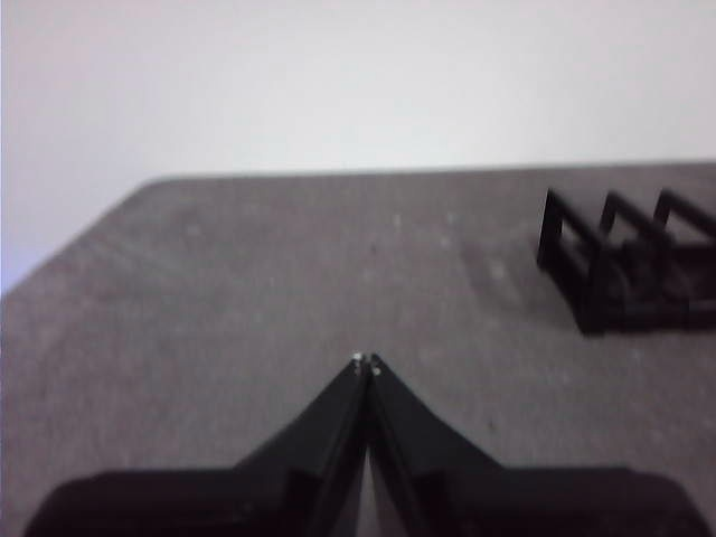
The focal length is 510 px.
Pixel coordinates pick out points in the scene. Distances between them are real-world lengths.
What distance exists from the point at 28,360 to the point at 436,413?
0.305 m

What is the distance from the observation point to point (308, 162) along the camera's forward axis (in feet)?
2.549

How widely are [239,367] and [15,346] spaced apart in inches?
7.26

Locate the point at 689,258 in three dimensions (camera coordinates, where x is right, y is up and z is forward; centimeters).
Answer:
(28.5, 0.9, 45.0)

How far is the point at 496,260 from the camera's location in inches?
20.33

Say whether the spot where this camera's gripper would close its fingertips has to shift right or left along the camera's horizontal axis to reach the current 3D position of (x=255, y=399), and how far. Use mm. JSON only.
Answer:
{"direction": "left", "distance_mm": 74}

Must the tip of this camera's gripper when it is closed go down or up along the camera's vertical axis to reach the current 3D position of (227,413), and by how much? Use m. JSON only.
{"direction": "down", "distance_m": 0.067}

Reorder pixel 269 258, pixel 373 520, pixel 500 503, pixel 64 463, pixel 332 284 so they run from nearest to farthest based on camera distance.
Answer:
pixel 500 503 < pixel 373 520 < pixel 64 463 < pixel 332 284 < pixel 269 258

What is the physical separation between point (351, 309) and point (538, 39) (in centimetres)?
49.8

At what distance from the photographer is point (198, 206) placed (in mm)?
673

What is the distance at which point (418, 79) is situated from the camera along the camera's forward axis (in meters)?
0.722

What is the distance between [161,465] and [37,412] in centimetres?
10.8

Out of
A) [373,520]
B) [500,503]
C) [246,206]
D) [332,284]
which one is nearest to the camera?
[500,503]

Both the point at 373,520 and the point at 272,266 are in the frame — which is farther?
the point at 272,266

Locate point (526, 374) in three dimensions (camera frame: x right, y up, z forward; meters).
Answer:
(0.114, -0.075, 0.363)

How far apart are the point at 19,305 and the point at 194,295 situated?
0.151 m

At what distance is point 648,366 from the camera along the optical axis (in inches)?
14.43

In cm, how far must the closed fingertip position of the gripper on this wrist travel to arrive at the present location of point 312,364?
24.8

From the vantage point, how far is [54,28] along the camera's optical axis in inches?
26.61

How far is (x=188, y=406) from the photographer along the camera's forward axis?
33.7 centimetres

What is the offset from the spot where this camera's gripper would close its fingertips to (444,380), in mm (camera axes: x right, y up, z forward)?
(55, -52, 225)

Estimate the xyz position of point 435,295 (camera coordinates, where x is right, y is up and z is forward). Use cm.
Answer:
(6.3, -2.4, 45.7)

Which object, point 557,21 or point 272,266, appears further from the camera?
point 557,21

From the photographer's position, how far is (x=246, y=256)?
53.2 cm

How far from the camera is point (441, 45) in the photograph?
2.297ft

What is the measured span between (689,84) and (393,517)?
841 mm
